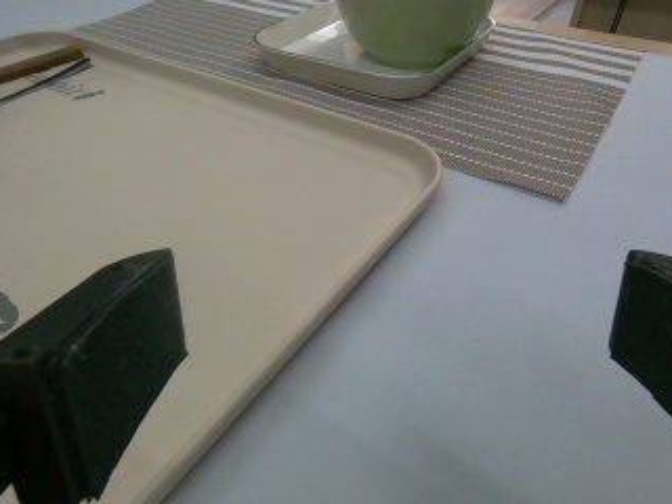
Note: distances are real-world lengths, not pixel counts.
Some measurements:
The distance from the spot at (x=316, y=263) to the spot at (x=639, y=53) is 0.333 metres.
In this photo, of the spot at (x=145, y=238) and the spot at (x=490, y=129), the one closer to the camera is the spot at (x=145, y=238).
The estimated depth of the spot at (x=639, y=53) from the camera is 0.342 metres.
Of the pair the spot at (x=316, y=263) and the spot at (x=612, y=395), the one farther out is the spot at (x=316, y=263).
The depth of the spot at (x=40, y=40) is 0.380 metres.
